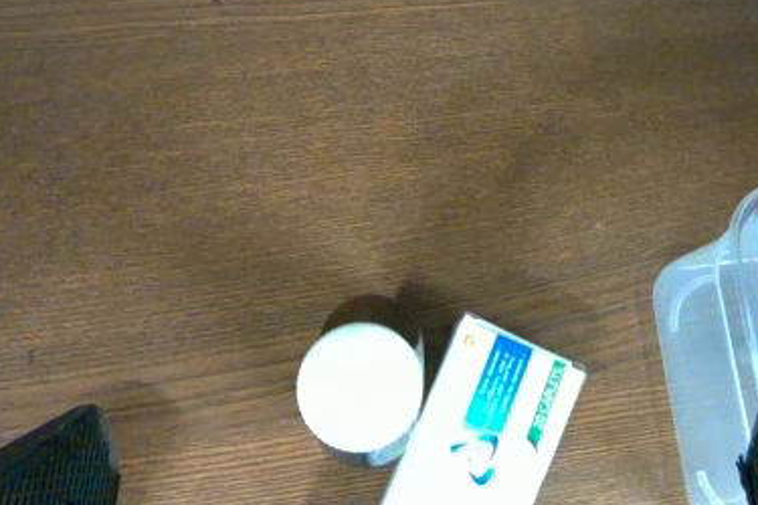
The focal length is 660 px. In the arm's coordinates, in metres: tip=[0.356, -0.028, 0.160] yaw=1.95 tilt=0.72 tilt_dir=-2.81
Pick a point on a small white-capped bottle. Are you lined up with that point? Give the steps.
Small white-capped bottle: pixel (360, 386)
Spot straight below the gripper: (421, 417)
Offset right in the image: about -0.014 m
Offset up in the image: about 0.007 m
Image right, in the arm's axes = (cos(yaw), sin(yaw)) = (cos(1.95), sin(1.95)) = (-0.370, 0.929)
Image up, in the arm's axes = (-sin(yaw), cos(yaw)) = (-0.929, -0.370)
Move = offset right * image right + offset up * image up = -0.014 * (-0.370, 0.929) + 0.007 * (-0.929, -0.370) = (-0.001, -0.016) m
New position = tip + move = (0.356, -0.028) + (-0.001, -0.016) = (0.355, -0.044) m
Length of the move = sqrt((-0.001)^2 + (-0.016)^2) = 0.016 m
Lined up (within 0.02 m)? 0.016 < 0.02, so yes
